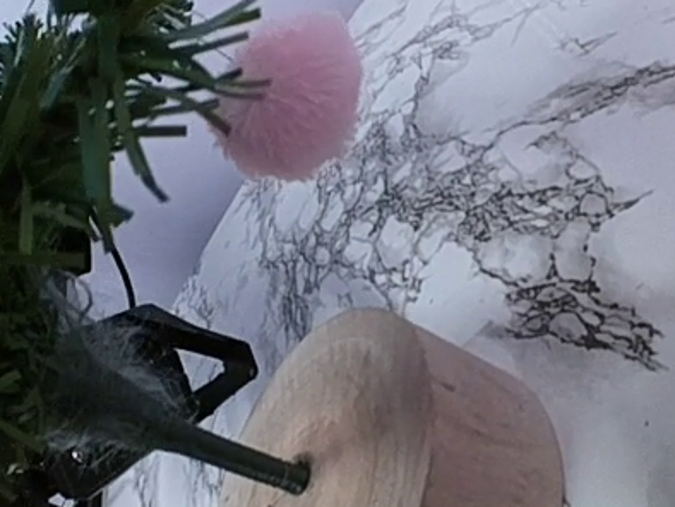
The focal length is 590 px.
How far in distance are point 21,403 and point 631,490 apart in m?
0.137

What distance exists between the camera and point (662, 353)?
0.135 m

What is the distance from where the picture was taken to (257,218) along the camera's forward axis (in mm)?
521

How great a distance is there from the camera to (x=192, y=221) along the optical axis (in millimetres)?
672

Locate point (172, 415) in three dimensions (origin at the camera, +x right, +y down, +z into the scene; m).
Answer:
(-0.040, 0.039, 0.135)

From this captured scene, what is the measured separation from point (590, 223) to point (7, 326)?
0.548 ft

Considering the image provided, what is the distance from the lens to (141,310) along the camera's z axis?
267mm

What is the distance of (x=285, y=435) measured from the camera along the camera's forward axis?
0.576 ft

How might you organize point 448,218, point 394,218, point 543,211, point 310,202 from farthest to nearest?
1. point 310,202
2. point 394,218
3. point 448,218
4. point 543,211

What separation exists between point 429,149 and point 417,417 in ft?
0.656

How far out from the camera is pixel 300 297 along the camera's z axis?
350mm

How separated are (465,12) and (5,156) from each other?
1.086ft

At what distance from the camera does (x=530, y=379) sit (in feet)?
0.559

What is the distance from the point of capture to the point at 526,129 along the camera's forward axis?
9.34 inches

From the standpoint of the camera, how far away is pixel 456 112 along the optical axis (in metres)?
0.299

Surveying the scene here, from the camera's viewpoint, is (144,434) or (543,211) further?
(543,211)

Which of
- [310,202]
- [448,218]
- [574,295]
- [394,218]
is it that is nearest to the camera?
[574,295]

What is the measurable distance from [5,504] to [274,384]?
0.425 metres

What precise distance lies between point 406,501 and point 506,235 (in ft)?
0.406

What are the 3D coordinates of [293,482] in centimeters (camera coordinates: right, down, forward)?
(-1.2, 6.1, 15.1)

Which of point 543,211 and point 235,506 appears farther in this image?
point 543,211

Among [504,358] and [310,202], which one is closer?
[504,358]

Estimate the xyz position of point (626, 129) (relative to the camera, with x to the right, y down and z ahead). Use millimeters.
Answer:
(100, -43, 185)
